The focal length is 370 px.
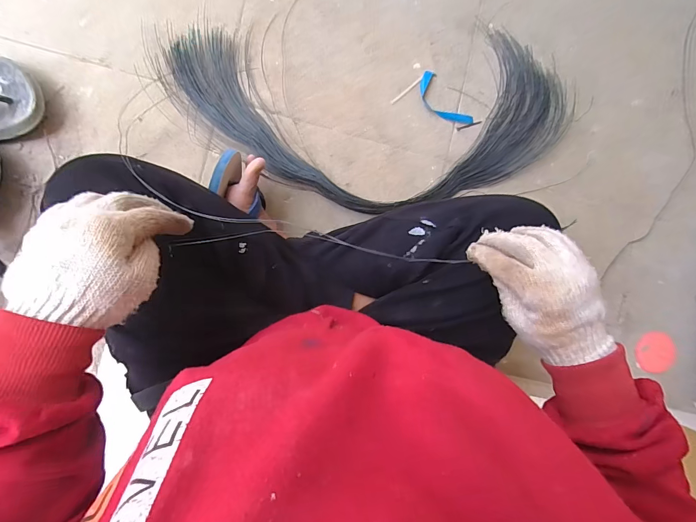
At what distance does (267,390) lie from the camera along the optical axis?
206 millimetres

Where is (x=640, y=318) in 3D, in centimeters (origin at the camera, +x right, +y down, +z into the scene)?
(53.5, 10.5, 67.1)

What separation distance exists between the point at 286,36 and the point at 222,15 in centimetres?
10.4

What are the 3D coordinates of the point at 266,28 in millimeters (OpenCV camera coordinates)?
(-134, -383, 605)

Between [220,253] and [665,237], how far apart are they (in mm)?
760

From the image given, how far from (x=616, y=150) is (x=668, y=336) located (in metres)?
0.355

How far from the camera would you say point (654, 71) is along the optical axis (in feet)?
2.180

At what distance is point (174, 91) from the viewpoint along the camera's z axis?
57.5 centimetres

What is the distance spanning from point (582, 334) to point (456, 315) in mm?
168

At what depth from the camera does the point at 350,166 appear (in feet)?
2.035

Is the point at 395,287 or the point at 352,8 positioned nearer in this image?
the point at 395,287

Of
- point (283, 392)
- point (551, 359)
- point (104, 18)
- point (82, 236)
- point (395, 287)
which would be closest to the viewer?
point (283, 392)

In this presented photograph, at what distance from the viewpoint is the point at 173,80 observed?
576 millimetres

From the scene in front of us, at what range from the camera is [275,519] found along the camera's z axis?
0.147m

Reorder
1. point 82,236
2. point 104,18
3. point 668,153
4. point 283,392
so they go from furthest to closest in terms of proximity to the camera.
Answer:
point 668,153
point 104,18
point 82,236
point 283,392

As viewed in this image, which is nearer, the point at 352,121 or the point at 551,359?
the point at 551,359

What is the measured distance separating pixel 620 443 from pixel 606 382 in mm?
44

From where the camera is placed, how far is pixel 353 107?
62.3 centimetres

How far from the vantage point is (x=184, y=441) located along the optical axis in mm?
177

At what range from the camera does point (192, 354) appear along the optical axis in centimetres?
42.4

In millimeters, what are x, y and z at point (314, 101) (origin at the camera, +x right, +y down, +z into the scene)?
(-56, -268, 616)

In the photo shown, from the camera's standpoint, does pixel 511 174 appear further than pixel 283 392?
Yes

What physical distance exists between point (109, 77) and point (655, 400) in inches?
31.13
